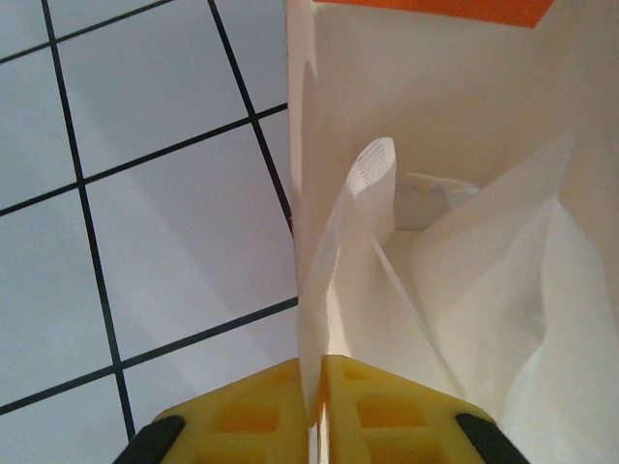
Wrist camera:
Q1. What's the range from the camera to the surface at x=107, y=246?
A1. 194 millimeters

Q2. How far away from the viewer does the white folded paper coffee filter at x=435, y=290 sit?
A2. 163 millimeters

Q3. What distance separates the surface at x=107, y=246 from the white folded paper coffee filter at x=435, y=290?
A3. 161 millimeters

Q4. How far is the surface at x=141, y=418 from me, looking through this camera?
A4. 171 millimeters

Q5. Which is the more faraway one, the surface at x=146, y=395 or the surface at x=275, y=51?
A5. the surface at x=275, y=51

